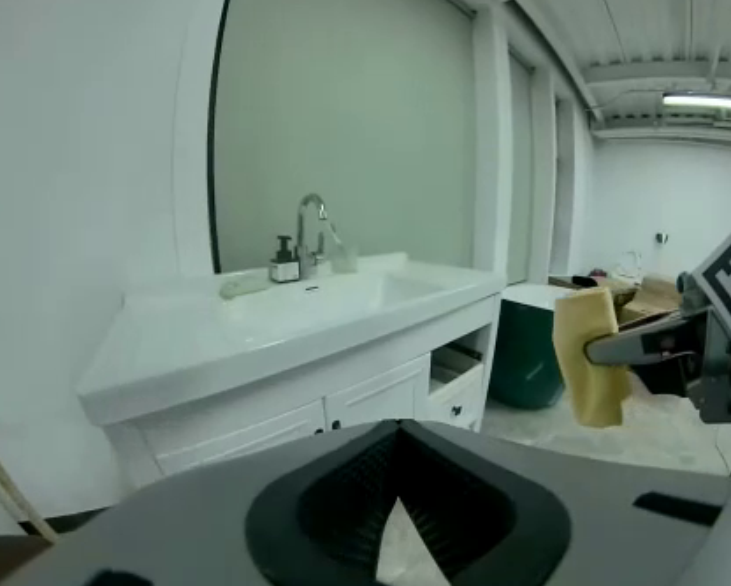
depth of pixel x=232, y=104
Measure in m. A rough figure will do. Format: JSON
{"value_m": 0.80}
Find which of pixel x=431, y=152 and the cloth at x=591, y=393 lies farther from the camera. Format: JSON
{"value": "pixel x=431, y=152"}
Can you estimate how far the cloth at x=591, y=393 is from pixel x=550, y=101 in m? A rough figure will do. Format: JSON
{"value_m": 3.07}
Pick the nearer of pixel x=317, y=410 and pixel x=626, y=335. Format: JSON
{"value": "pixel x=626, y=335"}
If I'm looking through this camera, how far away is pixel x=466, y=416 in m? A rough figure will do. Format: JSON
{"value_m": 0.86}
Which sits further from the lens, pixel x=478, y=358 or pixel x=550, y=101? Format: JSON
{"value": "pixel x=550, y=101"}
